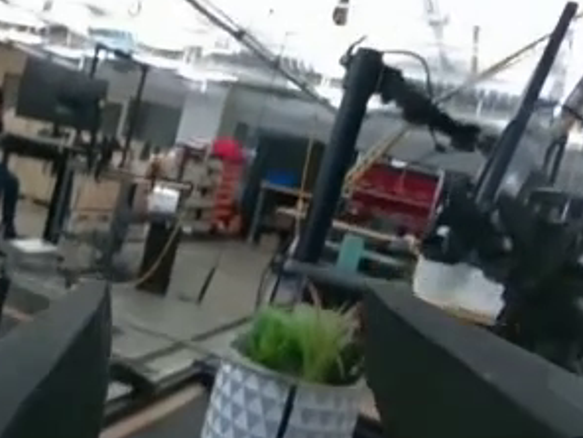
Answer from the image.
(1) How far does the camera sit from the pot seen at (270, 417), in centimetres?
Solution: Approximately 54.3 centimetres
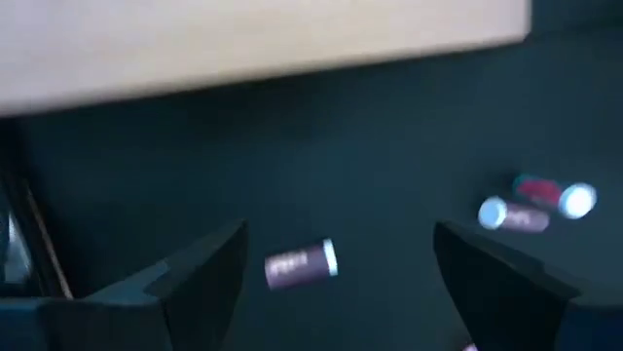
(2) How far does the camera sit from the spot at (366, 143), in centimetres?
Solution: Approximately 28.5 centimetres
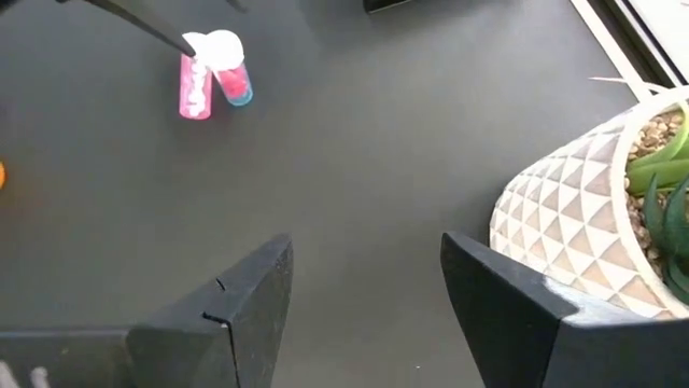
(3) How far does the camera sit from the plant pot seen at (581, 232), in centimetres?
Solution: Approximately 17.1 centimetres
